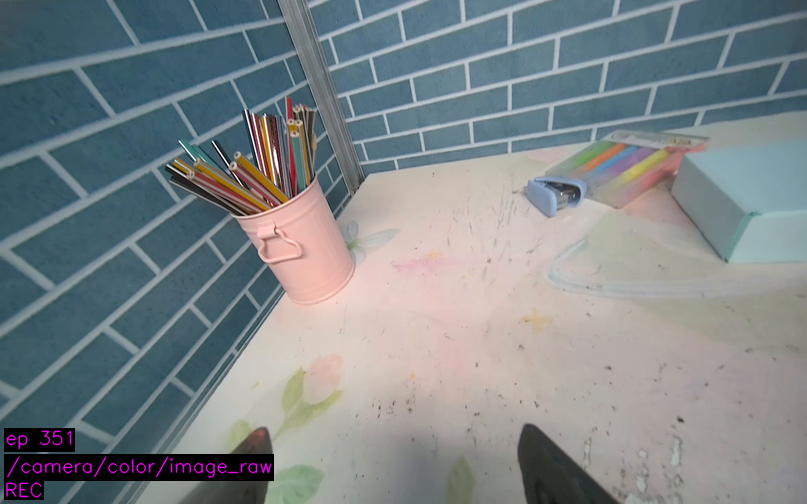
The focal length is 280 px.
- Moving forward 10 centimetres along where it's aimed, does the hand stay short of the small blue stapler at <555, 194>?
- Yes
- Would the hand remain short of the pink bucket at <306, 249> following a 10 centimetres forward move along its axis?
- Yes
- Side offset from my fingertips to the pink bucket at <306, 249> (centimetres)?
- About 8.8 centimetres to the left, I think.
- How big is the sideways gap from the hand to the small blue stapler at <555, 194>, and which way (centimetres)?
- Probably 18.8 centimetres to the right.
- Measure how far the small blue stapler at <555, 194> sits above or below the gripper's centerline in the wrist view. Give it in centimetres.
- Go 2.0 centimetres up.
